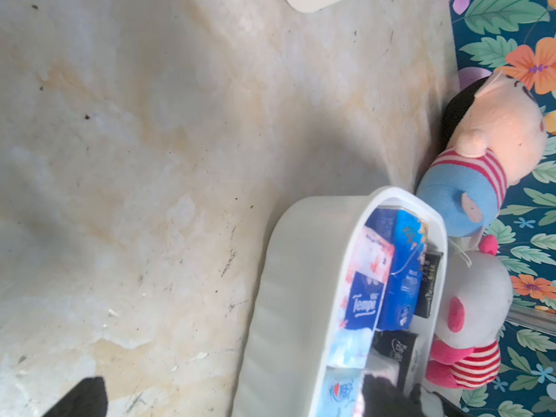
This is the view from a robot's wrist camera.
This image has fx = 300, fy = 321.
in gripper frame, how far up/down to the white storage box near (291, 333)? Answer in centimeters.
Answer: Go 3.2 cm down.
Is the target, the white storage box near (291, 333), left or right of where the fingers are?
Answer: Right, judging by the image.
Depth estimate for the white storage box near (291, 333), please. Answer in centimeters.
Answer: It's about 15.8 cm away.
